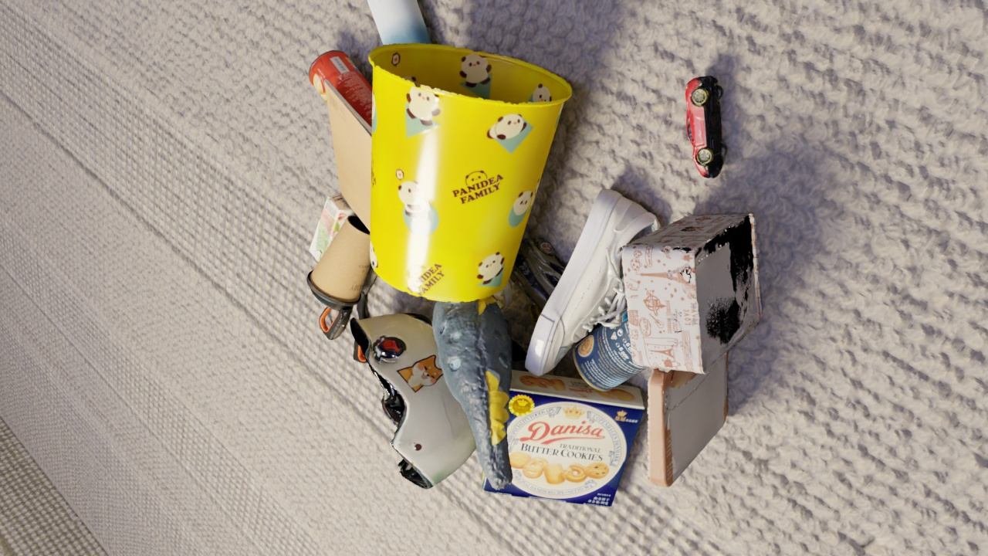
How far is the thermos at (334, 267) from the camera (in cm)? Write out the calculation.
Edges: (368, 231), (320, 301)
True size across the line of sight ≈ 13.6 cm
Size in pixels = √((368 − 320)² + (301 − 231)²) = 85 px
Focal length ≈ 710 px
Depth = focal length × true size ÷ size in pixels = 710 × 13.6 ÷ 85 = 113.6 cm
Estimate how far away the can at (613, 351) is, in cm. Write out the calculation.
Edges: (575, 366), (630, 339)
True size across the line of sight ≈ 7.4 cm
Size in pixels = √((630 − 575)² + (366 − 339)²) = 61 px
Depth = focal length × true size ÷ size in pixels = 710 × 7.4 ÷ 61 = 86.1 cm
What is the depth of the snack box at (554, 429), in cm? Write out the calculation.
Edges: (508, 405), (641, 423)
True size across the line of sight ≈ 17.7 cm
Size in pixels = √((641 − 508)² + (423 − 405)²) = 134 px
Depth = focal length × true size ÷ size in pixels = 710 × 17.7 ÷ 134 = 93.8 cm
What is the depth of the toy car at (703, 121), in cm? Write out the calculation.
Edges: (702, 76), (708, 178)
True size across the line of sight ≈ 10.8 cm
Size in pixels = √((708 − 702)² + (178 − 76)²) = 102 px
Depth = focal length × true size ÷ size in pixels = 710 × 10.8 ÷ 102 = 75.2 cm
